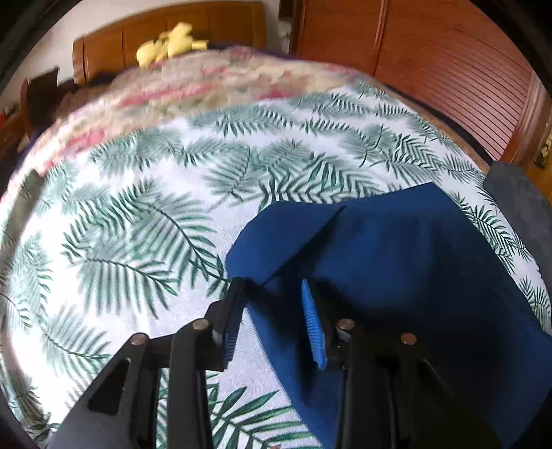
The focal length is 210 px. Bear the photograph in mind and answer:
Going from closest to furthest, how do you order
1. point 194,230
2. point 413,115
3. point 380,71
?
1. point 194,230
2. point 413,115
3. point 380,71

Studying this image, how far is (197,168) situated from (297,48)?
1.415 meters

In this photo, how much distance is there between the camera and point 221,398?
98mm

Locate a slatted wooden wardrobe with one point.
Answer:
(449,62)

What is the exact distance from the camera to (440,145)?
0.994 ft

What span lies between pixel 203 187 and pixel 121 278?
12.7 cm

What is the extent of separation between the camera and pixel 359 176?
24.7cm

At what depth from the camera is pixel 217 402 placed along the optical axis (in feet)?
0.316

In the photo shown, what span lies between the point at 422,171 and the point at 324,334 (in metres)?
0.319

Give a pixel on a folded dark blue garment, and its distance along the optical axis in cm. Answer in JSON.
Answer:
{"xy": [407, 269], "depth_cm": 12.7}

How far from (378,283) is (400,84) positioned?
2.929 ft

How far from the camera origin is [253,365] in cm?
11.5

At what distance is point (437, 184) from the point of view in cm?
25.3

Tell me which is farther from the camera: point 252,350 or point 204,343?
point 252,350

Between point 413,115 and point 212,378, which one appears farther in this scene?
point 413,115

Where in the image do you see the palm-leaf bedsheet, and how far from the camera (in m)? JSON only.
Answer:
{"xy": [138, 221], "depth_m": 0.184}

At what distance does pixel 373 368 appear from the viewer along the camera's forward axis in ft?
0.168

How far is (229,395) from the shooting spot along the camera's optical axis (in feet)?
0.330

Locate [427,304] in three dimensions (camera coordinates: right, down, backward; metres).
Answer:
(0.107, 0.052, -0.112)

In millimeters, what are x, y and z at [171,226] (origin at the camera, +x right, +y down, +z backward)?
(-97, -4, -183)
